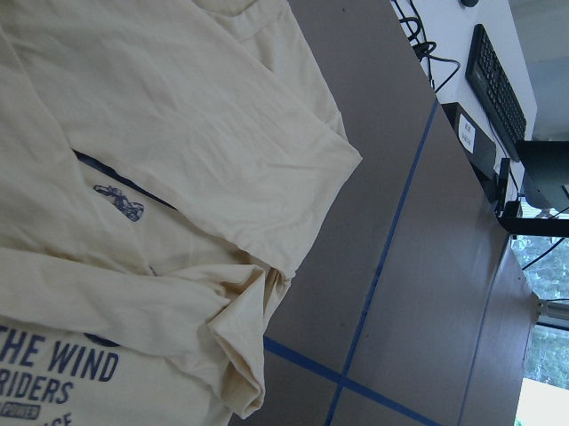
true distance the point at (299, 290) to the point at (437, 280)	31 cm
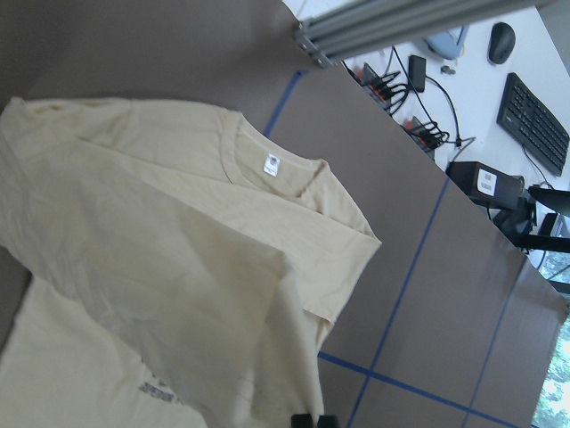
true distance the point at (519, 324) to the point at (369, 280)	65 cm
